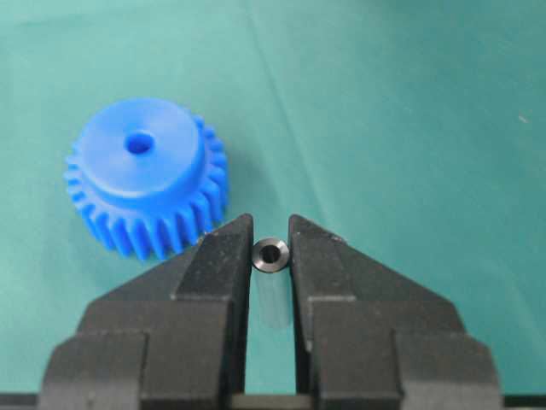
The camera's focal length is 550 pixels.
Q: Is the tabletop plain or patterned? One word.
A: Plain
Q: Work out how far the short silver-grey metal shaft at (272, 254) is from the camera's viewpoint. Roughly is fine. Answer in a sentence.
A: The short silver-grey metal shaft at (272, 254) is at a depth of 14 cm.
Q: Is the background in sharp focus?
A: No, the background looks soft and slightly blurry.
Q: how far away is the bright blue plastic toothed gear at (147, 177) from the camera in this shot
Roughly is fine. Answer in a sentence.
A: The scene depth at the bright blue plastic toothed gear at (147, 177) is 26 cm.
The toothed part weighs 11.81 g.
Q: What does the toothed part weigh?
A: The toothed part weighs 11.81 g.
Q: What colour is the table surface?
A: Muted green
